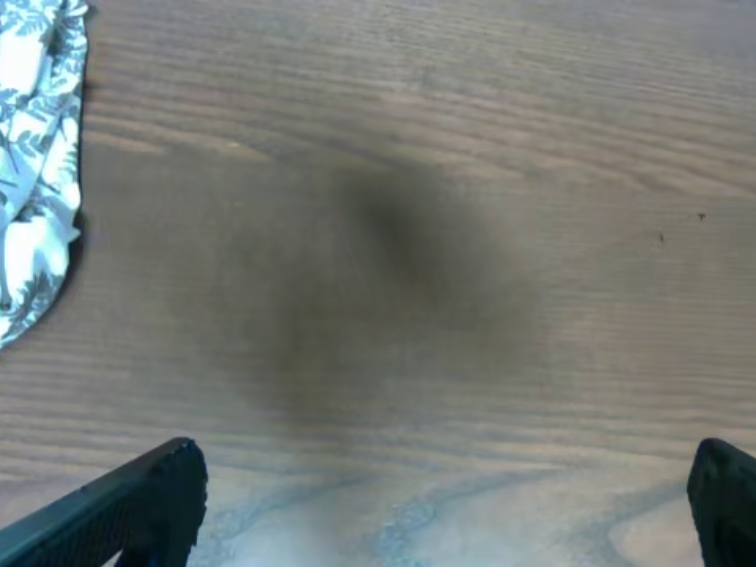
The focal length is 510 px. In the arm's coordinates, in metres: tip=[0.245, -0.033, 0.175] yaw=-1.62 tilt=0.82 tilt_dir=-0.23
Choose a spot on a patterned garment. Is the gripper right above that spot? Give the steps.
Patterned garment: at (0, 257)
Spot straight below the gripper: (372, 467)
Gap right in the picture ≈ -0.175 m
Gap up in the picture ≈ 0.088 m
Picture right, in the arm's axes = (cos(yaw), sin(yaw)) = (cos(-1.62), sin(-1.62)) = (-0.049, -0.999)
Picture up, in the arm's axes = (-sin(yaw), cos(yaw)) = (0.999, -0.049)
Move = gap right × picture right + gap up × picture up = -0.175 × (-0.049, -0.999) + 0.088 × (0.999, -0.049) = (0.096, 0.171) m
Target = tip + move = (0.245, -0.033) + (0.096, 0.171) = (0.341, 0.138) m
Distance to move = √(0.096² + 0.171²) = 0.196 m
Lined up (within 0.02 m)? 0.196 ≥ 0.02, so no
